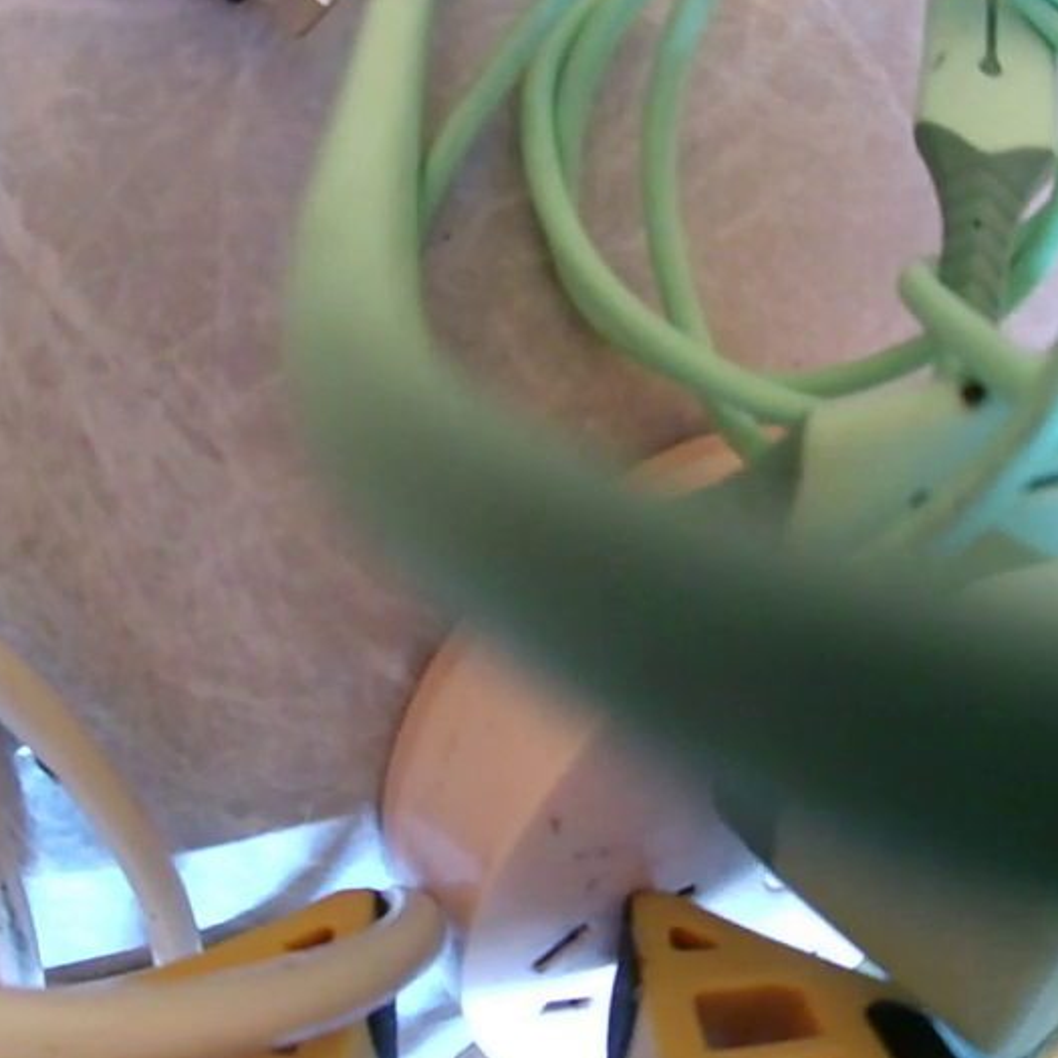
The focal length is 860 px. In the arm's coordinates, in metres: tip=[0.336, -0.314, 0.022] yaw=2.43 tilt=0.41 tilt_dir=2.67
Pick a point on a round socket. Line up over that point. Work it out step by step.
Round socket: at (502, 797)
Spot straight below the gripper: (507, 907)
Gap right in the picture ≈ -0.003 m
Gap up in the picture ≈ 0.021 m
Picture right, in the arm's axes = (cos(yaw), sin(yaw)) = (cos(2.43), sin(2.43)) = (-0.757, 0.653)
Picture up, in the arm's axes = (-sin(yaw), cos(yaw)) = (-0.653, -0.757)
Move = gap right × picture right + gap up × picture up = -0.003 × (-0.757, 0.653) + 0.021 × (-0.653, -0.757) = (-0.011, -0.018) m
Goal = tip + move = (0.336, -0.314) + (-0.011, -0.018) = (0.325, -0.332) m
Length of the move = √((-0.011)² + (-0.018)²) = 0.021 m
Lined up before the move (within 0.02 m)? 0.021 ≥ 0.02, so no
